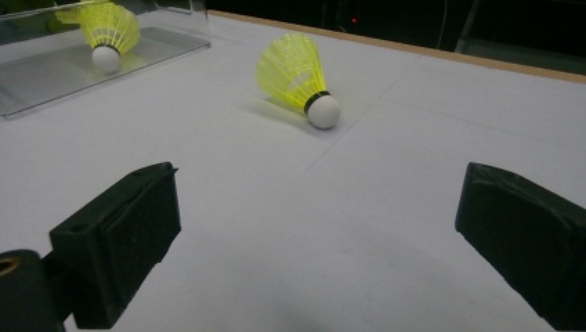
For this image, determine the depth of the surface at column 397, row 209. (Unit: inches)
7.1
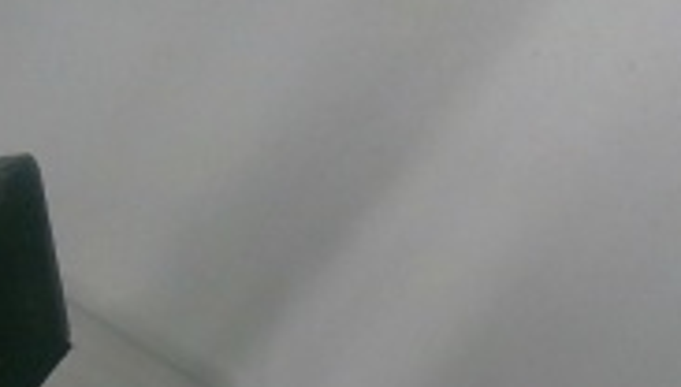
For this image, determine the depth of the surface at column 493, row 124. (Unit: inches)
7.2
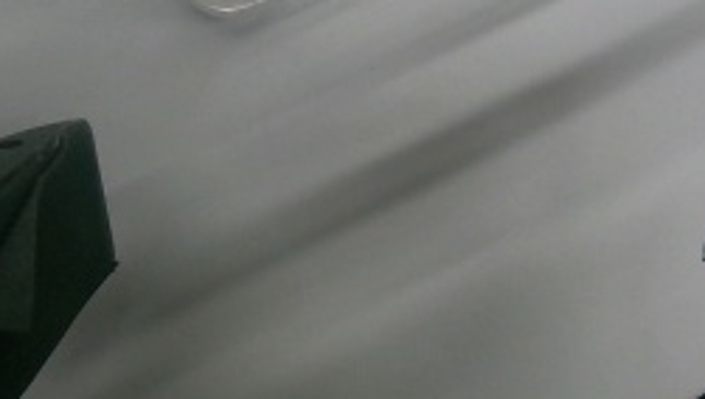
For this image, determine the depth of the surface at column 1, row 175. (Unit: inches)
2.7
